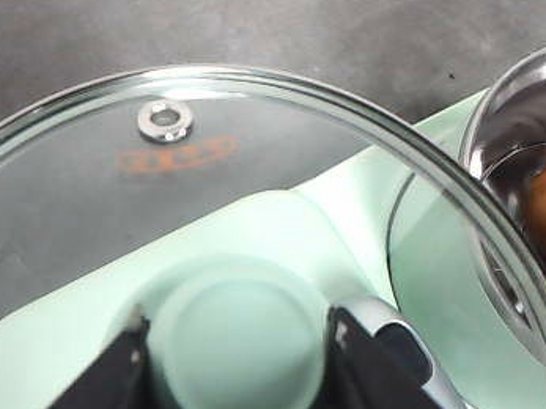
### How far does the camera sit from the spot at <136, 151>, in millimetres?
180 mm

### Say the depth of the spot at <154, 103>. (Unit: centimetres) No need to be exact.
17 cm

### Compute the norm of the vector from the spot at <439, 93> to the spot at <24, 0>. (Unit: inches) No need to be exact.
10 in

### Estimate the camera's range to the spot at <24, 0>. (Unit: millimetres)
420 mm

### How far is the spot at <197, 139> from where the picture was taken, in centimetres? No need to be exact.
18 cm

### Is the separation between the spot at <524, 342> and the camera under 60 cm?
yes

